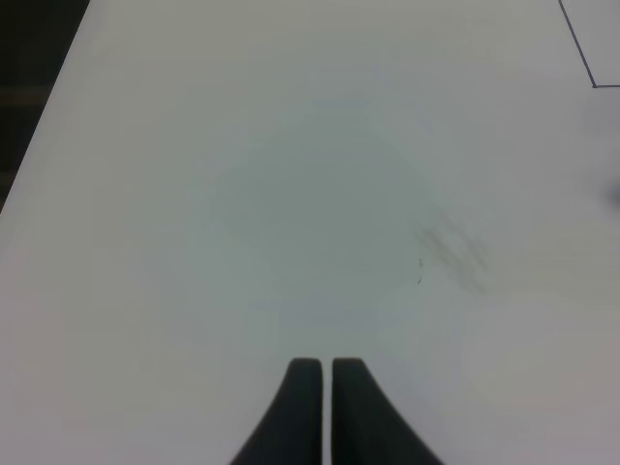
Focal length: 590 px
- the depth at the spot at pixel (544, 393)? (in centimetres) Reply in plain English.
- Looks like 35.2 centimeters.
- I'd like the distance from the camera to the spot at pixel (167, 25). (in centimetres) Reply in plain English.
- Somewhere near 58.6 centimeters.
- Checking: how far is the spot at pixel (551, 206) from my camera right now? (in centimetres) Reply in plain English.
- I'd estimate 43.0 centimeters.
- Does the spot at pixel (582, 92) lie beyond 24 centimeters of the camera? True or false?
- true
